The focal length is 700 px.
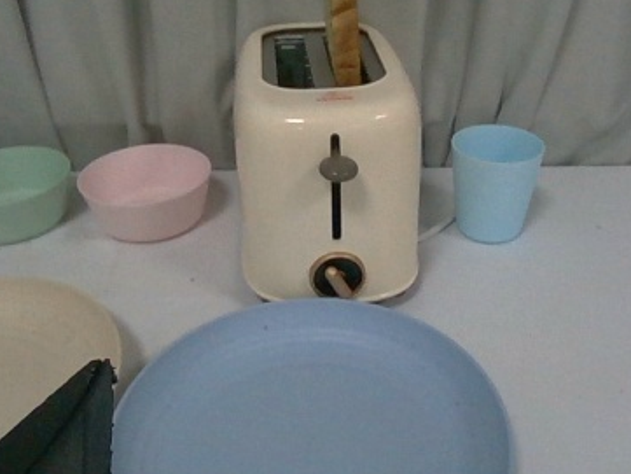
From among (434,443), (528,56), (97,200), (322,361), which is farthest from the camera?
(528,56)

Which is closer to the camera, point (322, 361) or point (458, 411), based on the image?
point (458, 411)

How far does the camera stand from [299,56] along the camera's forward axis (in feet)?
1.797

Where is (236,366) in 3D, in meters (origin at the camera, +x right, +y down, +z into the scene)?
(-0.052, 0.086, 0.466)

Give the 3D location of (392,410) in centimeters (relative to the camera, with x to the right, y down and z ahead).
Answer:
(4.8, 10.7, 43.6)

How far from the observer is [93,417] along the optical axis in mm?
97

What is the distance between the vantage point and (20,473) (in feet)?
0.264

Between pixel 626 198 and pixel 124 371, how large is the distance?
487 mm

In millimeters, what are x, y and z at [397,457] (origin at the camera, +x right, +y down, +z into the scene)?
(47, 127, 406)

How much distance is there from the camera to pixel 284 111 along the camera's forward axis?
17.64 inches

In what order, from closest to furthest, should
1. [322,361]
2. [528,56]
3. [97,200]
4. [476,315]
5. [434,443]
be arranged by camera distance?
[434,443], [322,361], [476,315], [97,200], [528,56]

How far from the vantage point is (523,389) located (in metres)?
0.462

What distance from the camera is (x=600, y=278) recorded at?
56.3cm

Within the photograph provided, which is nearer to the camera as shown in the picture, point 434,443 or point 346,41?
point 434,443

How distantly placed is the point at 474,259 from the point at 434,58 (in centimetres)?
19.5

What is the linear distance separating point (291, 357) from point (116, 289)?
17.1 cm

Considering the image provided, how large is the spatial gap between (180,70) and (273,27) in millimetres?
98

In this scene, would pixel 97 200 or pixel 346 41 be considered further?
pixel 97 200

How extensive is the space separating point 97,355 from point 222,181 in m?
0.284

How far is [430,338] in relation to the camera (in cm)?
46.7

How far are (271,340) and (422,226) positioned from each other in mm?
208

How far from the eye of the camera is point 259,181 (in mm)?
470

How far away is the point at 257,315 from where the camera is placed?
19.10 inches
